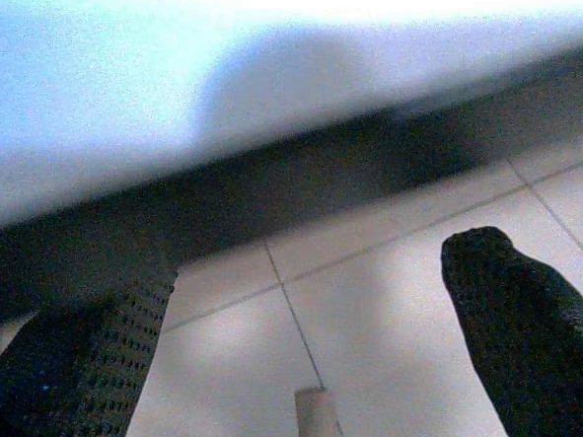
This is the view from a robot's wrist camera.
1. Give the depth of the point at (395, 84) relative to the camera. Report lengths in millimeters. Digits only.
61
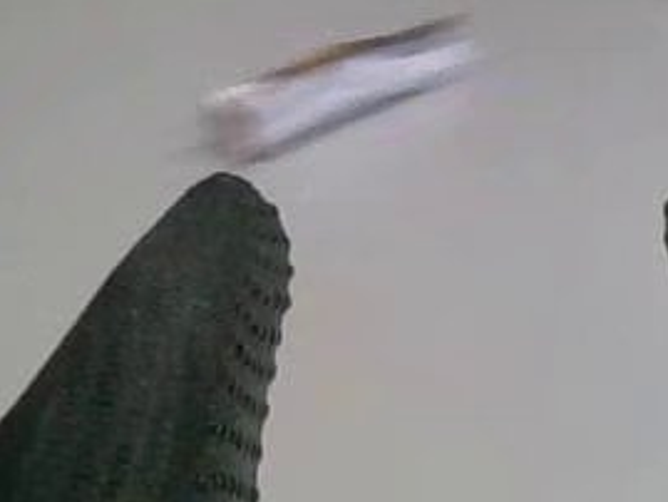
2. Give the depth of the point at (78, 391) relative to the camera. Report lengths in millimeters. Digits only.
70
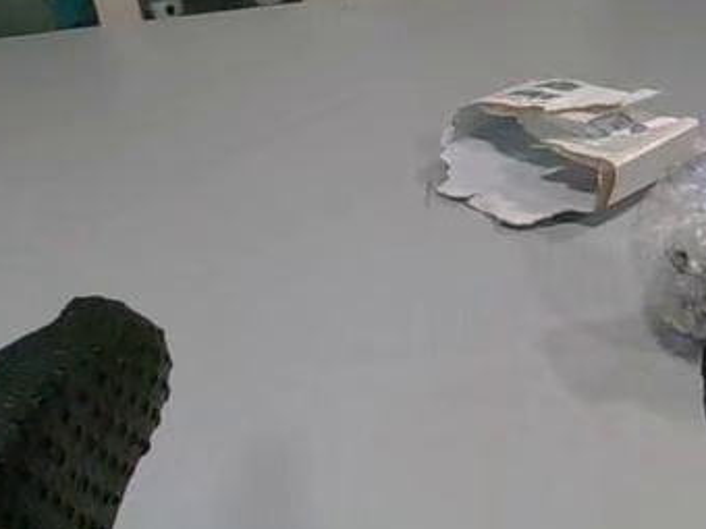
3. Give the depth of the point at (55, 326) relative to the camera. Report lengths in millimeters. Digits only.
87
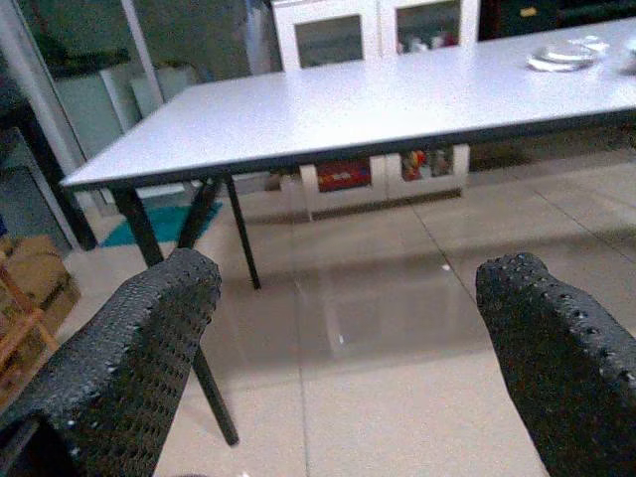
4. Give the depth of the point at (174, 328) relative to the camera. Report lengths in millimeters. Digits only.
79
